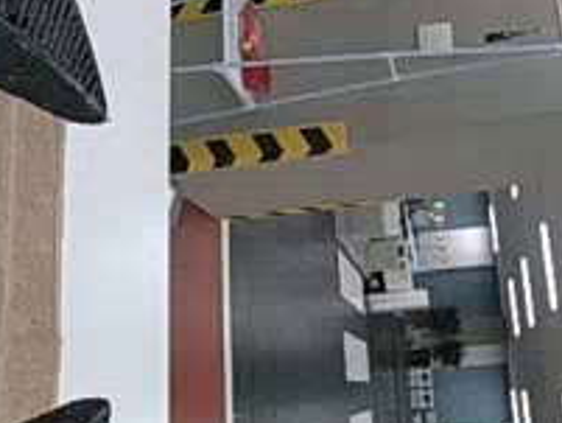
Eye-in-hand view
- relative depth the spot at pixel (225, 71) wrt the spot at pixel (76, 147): 154 centimeters
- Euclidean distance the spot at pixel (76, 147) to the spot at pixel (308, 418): 458 centimeters
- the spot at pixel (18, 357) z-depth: 39 centimeters
